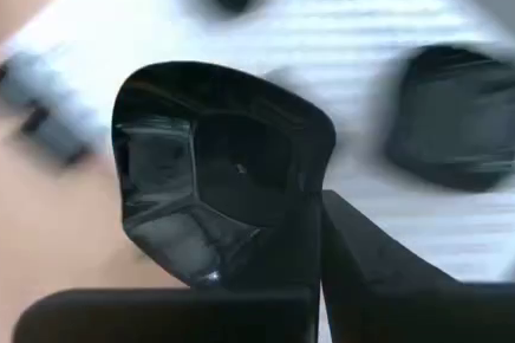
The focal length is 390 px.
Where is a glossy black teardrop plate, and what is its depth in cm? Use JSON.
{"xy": [222, 140], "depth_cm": 14.9}
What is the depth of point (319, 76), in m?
0.240
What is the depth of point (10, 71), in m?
0.368
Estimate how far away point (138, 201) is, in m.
0.149
